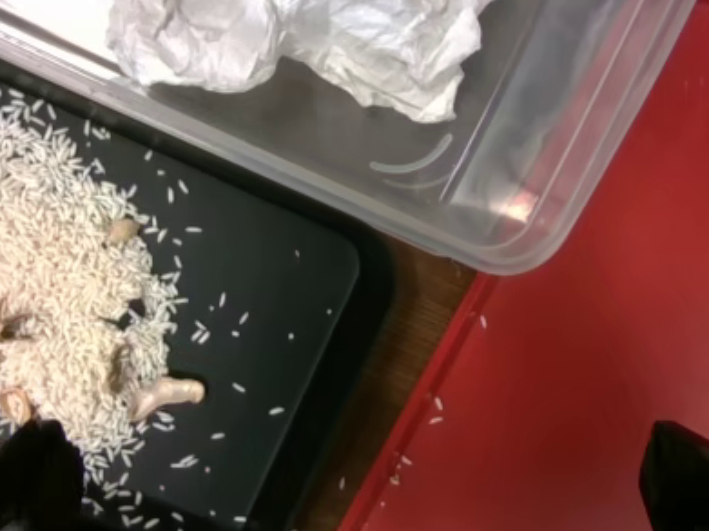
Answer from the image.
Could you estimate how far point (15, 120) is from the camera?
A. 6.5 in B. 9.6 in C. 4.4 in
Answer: B
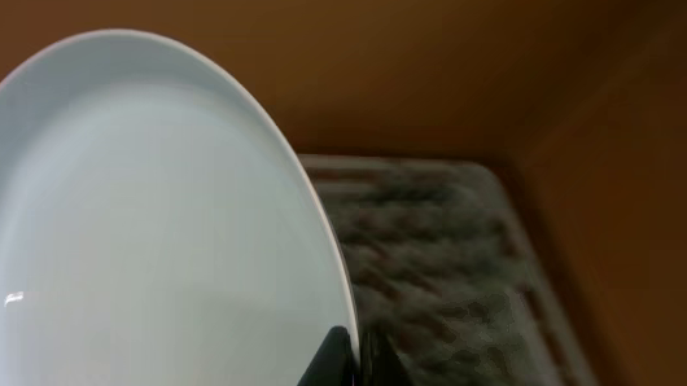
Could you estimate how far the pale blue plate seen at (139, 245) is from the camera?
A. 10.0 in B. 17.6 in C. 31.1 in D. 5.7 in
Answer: D
